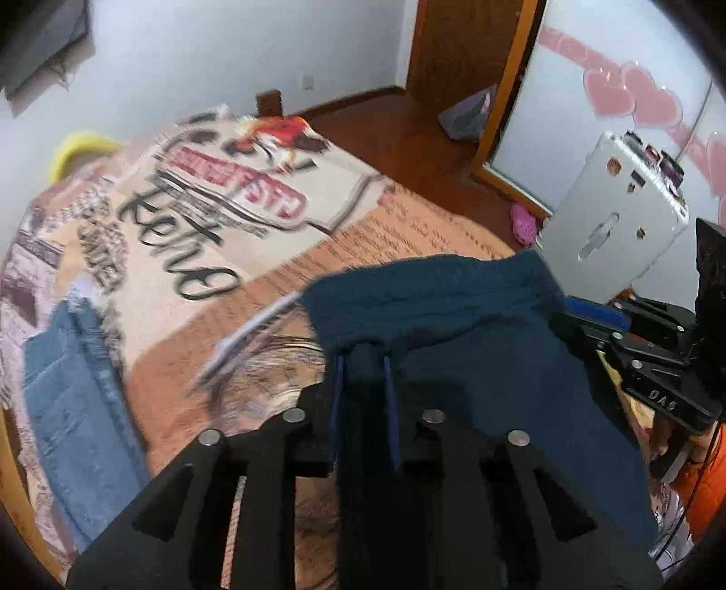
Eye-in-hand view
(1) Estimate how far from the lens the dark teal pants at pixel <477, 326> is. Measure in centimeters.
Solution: roughly 15.4 cm
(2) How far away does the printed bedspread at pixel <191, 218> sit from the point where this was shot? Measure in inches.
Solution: roughly 10.1 in
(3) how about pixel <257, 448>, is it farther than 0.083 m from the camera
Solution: no
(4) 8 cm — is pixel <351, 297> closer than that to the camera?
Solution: no
